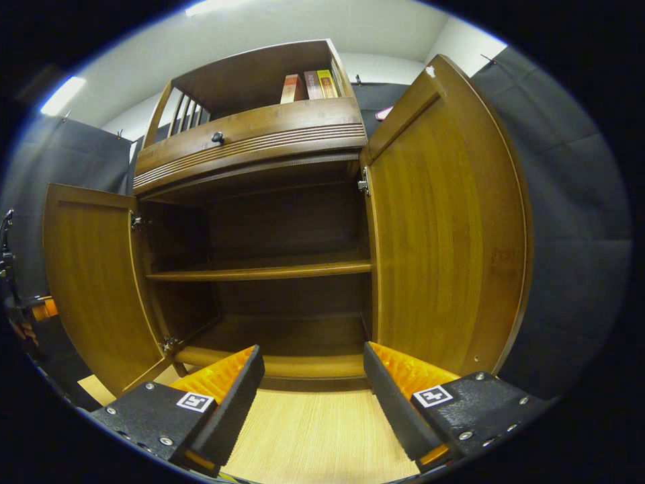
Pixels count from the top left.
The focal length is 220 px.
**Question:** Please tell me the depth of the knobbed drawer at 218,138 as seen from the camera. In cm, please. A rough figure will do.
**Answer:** 36

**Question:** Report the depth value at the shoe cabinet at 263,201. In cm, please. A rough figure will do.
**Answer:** 75

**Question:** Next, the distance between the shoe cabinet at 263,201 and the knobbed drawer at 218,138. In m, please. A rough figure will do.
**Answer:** 0.39

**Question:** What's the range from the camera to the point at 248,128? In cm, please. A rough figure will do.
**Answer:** 38

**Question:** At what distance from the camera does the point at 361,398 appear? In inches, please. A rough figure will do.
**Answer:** 15

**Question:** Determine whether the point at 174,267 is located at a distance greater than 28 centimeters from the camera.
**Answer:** yes

